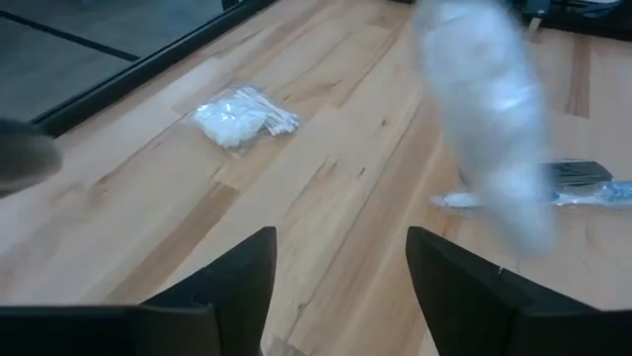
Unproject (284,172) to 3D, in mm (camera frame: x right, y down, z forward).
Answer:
(-31, -8, 298)

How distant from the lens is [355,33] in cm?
48.5

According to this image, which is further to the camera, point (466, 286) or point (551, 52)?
point (551, 52)

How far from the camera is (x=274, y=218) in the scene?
265 mm

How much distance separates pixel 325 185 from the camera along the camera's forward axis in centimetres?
28.7

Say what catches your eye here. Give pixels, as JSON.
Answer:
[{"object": "blurred packet", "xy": [485, 118]}]

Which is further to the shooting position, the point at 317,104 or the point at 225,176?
the point at 317,104

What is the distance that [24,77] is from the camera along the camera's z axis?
6.974 ft

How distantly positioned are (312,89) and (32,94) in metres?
2.440

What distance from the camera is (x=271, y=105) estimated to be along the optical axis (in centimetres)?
35.7

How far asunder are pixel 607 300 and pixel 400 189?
6.24 inches

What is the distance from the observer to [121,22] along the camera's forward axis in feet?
8.660

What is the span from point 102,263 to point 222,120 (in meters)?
0.162

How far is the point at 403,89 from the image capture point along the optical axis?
38.2 cm

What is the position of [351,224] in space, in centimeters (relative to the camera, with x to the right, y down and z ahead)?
(2.6, 3.5, 25.8)

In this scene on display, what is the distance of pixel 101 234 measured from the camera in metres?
0.258

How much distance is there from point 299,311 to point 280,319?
14 mm

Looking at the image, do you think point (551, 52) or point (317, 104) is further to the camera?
point (551, 52)
